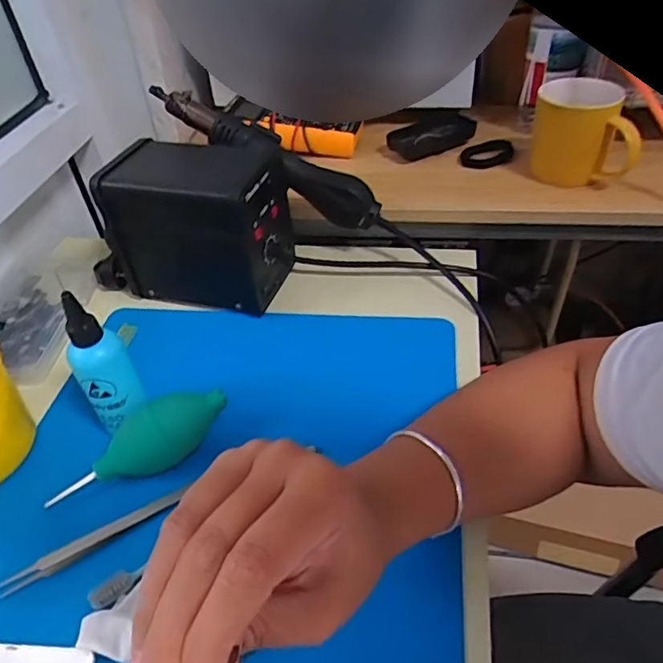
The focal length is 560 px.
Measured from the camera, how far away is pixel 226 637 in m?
0.185

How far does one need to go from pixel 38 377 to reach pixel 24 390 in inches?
0.67

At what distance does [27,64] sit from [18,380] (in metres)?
0.375

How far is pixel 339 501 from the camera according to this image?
22.1 centimetres

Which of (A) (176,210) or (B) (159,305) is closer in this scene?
(A) (176,210)

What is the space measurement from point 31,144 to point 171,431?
0.463m

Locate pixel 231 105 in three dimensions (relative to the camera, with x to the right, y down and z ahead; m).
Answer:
(-0.128, -0.289, 0.711)

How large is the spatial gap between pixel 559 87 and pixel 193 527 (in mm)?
600

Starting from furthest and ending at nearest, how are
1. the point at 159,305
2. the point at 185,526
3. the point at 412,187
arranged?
1. the point at 412,187
2. the point at 159,305
3. the point at 185,526

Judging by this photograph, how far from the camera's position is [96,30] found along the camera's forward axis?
62.6 centimetres

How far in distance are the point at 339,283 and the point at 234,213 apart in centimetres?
15.4

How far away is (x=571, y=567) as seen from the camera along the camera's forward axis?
1028 mm

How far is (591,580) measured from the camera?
40.28 inches

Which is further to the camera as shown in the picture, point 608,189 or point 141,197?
point 608,189

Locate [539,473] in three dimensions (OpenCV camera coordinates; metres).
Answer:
(0.135, 0.092, 0.360)

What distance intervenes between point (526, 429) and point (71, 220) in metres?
0.650

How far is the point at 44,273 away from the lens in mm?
647

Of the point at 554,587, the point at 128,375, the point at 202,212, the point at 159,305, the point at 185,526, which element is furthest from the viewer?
the point at 554,587

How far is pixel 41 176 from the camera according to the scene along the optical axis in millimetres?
696

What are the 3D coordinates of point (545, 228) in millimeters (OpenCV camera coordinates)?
(230, -111, 598)

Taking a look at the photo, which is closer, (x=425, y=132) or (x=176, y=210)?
(x=176, y=210)

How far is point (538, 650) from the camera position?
50.7cm

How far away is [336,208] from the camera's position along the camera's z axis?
0.565 meters
